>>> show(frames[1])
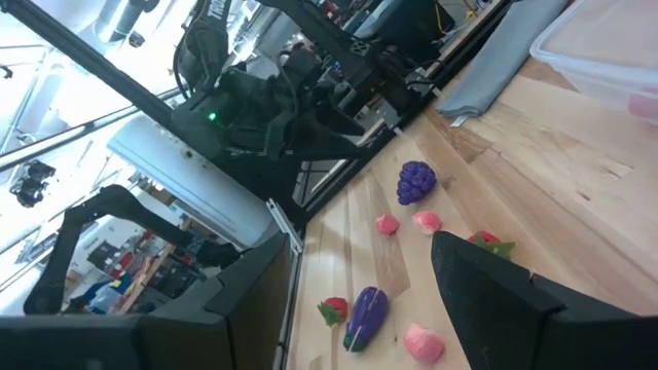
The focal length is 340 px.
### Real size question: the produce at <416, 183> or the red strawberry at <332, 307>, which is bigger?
The produce.

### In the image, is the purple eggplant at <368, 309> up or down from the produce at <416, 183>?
Down.

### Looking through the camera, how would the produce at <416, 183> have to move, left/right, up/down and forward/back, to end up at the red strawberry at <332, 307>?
Left 11.4 centimeters, then down 16.0 centimeters, then back 2.3 centimeters.

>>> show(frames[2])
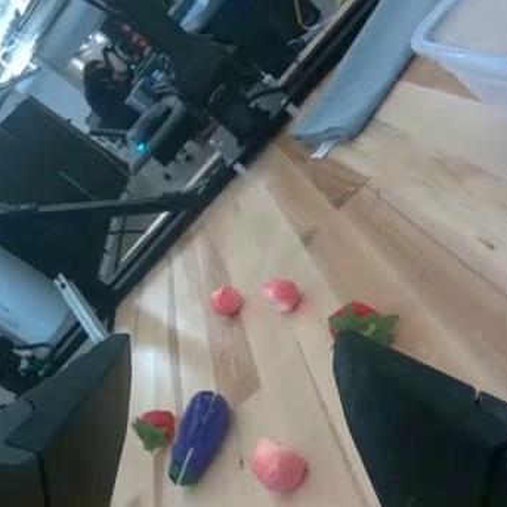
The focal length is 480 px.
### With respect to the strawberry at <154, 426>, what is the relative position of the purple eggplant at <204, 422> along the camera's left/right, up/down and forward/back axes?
Right 4.3 centimeters, then up 2.3 centimeters, then back 6.0 centimeters.

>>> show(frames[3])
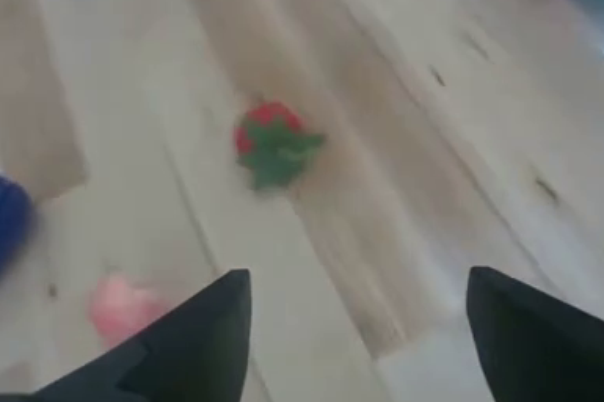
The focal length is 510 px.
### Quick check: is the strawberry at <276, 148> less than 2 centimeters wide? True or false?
False.

